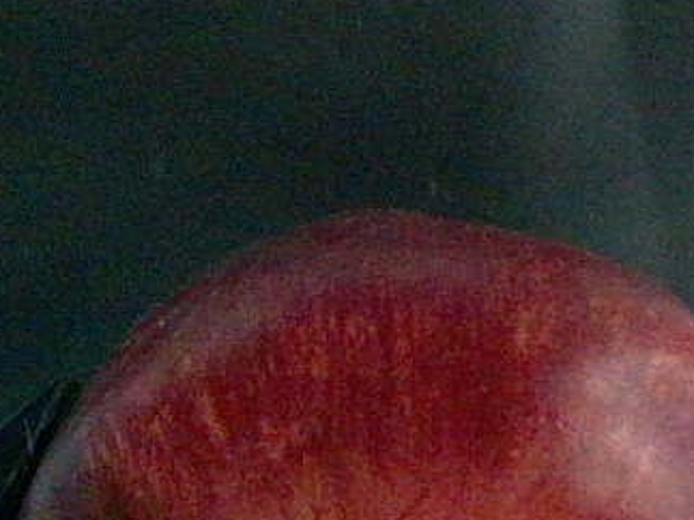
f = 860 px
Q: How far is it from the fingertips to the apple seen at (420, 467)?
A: about 44 millimetres
